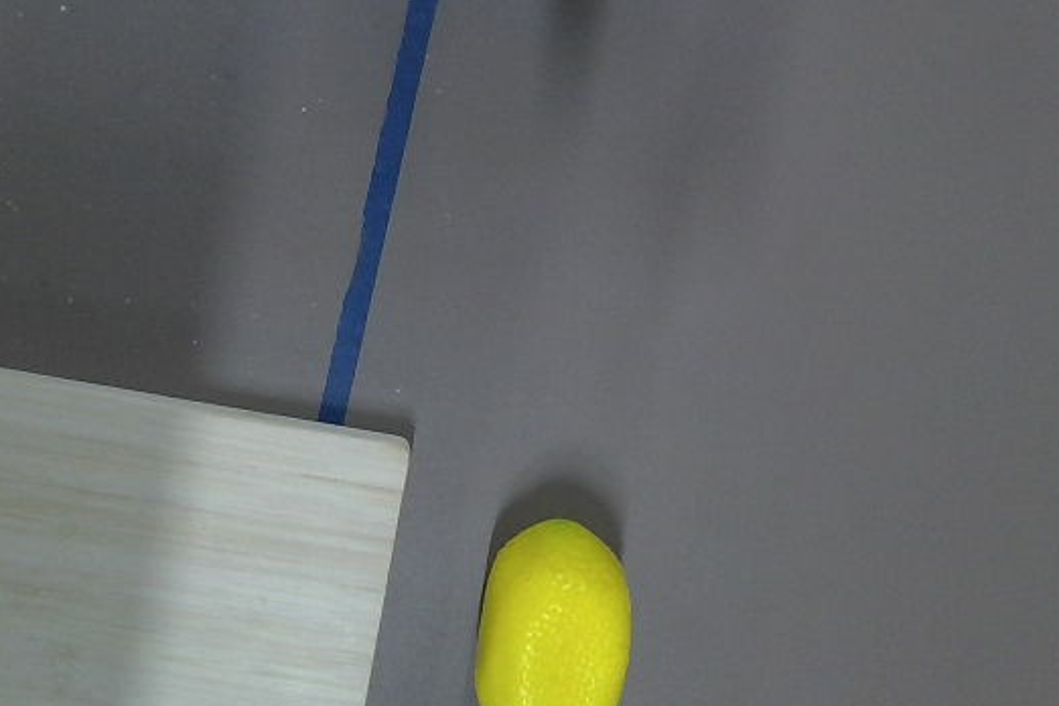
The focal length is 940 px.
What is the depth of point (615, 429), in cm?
35.9
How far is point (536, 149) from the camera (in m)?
0.349
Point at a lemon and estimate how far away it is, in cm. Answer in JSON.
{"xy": [556, 603], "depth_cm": 32.4}
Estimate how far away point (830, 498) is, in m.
0.368
